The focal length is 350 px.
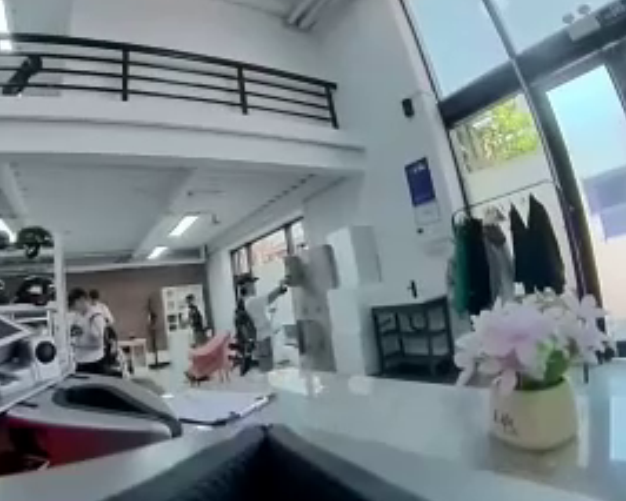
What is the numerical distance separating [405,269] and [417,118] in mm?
1339

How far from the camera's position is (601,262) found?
2.163 m

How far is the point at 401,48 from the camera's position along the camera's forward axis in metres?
2.994

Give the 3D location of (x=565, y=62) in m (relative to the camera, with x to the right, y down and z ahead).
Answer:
(1.867, -1.341, 2.123)

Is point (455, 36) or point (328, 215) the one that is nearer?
point (455, 36)

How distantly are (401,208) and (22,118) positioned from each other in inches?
122.90

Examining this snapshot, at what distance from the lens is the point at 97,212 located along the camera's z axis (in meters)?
3.750

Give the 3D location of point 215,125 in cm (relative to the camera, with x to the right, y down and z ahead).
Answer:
(-77.8, -101.1, 267.8)

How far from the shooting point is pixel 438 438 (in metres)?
0.416

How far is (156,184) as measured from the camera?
338.6cm

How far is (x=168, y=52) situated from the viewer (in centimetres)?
271.3

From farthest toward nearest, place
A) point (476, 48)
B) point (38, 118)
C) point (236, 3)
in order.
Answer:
point (236, 3) > point (476, 48) > point (38, 118)

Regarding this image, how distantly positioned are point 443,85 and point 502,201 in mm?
1219

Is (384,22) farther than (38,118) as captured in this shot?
Yes

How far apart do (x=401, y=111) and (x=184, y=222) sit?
2814 millimetres

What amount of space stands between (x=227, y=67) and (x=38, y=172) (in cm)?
200.7

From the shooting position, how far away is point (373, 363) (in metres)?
3.140

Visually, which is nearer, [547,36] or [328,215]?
[547,36]

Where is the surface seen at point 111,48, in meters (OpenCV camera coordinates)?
(-1.671, -1.722, 2.443)

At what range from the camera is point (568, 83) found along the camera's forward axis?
7.197 feet

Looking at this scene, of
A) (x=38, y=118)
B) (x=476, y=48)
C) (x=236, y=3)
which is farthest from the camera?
(x=236, y=3)

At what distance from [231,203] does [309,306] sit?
174.1 centimetres

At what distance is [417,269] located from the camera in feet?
10.089
